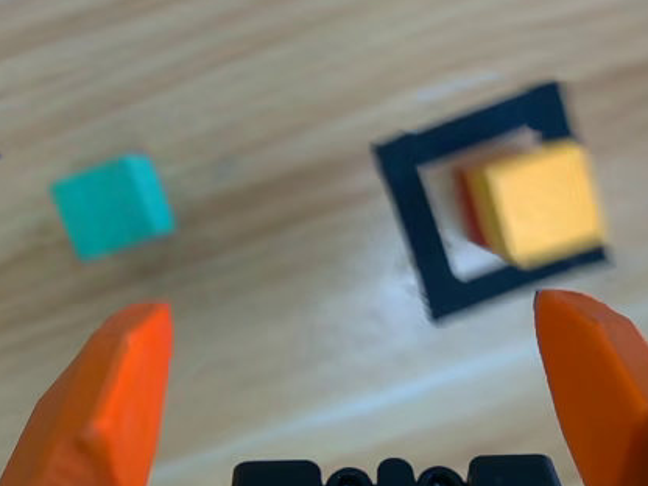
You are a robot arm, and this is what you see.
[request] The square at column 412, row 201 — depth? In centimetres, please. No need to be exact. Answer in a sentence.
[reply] As far as I can tell, the square at column 412, row 201 is 33cm from the camera.
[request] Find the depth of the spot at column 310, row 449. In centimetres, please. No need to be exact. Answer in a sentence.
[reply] Along the camera's viewing axis, the spot at column 310, row 449 is 34cm out.
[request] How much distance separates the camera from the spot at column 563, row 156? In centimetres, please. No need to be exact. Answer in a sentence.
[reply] The distance between the camera and the spot at column 563, row 156 comes out to 25cm.
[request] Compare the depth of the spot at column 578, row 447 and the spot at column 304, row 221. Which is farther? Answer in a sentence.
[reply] Between the spot at column 578, row 447 and the spot at column 304, row 221, the more distant from the lens is the spot at column 304, row 221.
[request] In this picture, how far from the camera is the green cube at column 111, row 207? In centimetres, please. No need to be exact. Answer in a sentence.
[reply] The distance between the camera and the green cube at column 111, row 207 comes out to 29cm.
